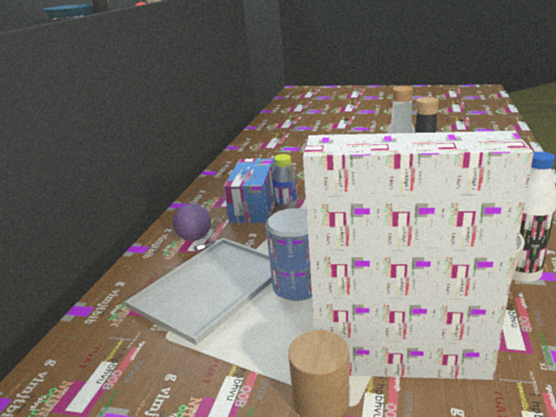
What distance separates the spot at pixel (450, 274) from the camera? Tell me briefly. In camera coordinates, the spot at pixel (450, 274) has a depth of 17.7 in.
What distance separates the spot at pixel (192, 416) from the camera? Tell me briefly. In camera coordinates, the spot at pixel (192, 416) has a depth of 20.0 in.
What distance separates the bottle at (284, 183) from the camera? Tell me briefly. In camera coordinates, the bottle at (284, 183) has a depth of 34.4 in.
What distance separates the ball at (192, 222) from the camera? Tell me briefly. In camera coordinates, the ball at (192, 222) has a depth of 31.2 in.
What distance separates the spot at pixel (154, 208) from the camera? Tell me briefly. In camera coordinates, the spot at pixel (154, 208) has a depth of 45.7 in.
What distance separates the cylinder at (320, 374) from the camera? Tell me briefly. In camera coordinates, the cylinder at (320, 374) has a depth of 17.7 in.
